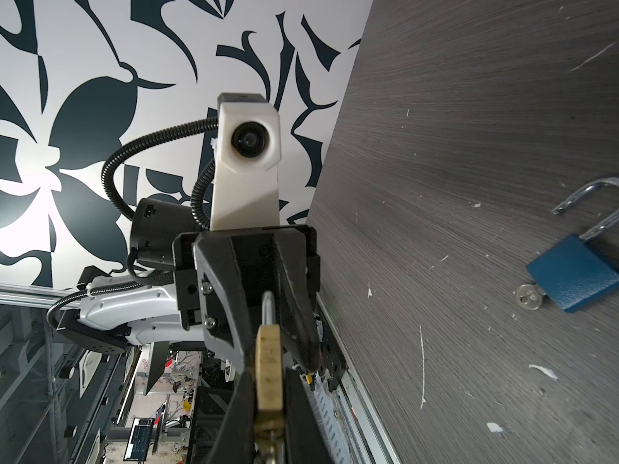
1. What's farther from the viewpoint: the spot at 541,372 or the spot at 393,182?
Between the spot at 393,182 and the spot at 541,372, the one that lies farther from the camera is the spot at 393,182.
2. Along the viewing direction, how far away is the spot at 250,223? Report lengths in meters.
From where the picture was taken, the spot at 250,223 is about 0.174 m away.
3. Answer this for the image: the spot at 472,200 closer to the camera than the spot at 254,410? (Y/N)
N
